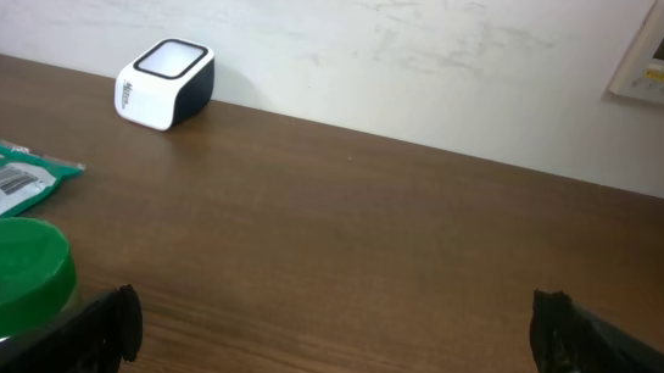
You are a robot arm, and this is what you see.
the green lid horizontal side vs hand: left
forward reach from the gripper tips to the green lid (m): 0.081
